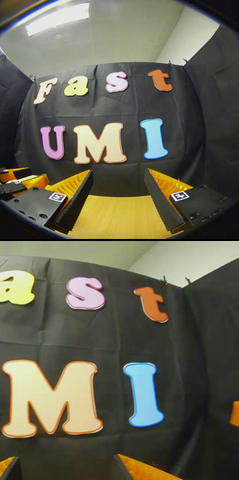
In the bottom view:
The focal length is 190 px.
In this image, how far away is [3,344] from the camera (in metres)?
0.59

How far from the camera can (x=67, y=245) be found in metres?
1.83

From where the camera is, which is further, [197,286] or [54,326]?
[197,286]

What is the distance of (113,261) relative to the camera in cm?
220.0

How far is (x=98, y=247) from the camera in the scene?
6.308 feet

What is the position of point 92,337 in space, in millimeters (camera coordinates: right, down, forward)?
(-110, -107, 758)

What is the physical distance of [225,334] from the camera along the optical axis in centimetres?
90.9

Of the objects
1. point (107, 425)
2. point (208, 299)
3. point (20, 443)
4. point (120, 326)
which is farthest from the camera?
point (208, 299)

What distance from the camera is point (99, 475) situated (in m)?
0.58

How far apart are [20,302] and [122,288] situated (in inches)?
21.04

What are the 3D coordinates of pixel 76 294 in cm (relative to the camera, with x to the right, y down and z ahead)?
(-18.8, -36.0, 82.3)

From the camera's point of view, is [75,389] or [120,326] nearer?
[75,389]

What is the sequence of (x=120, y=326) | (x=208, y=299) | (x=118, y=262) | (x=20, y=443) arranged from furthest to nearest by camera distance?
(x=118, y=262), (x=208, y=299), (x=120, y=326), (x=20, y=443)

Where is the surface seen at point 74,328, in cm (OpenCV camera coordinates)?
(-18.0, -14.9, 74.2)

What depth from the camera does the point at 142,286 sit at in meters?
1.02

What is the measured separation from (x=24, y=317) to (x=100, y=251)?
1.92m

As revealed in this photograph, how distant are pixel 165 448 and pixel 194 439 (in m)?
0.17

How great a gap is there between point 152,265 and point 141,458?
2.12 meters

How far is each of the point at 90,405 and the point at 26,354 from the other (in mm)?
321

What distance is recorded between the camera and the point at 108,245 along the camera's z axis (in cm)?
191.1

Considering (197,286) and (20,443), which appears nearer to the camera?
(20,443)

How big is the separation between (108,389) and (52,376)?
21.4 cm

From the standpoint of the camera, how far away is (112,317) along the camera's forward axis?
2.756 feet
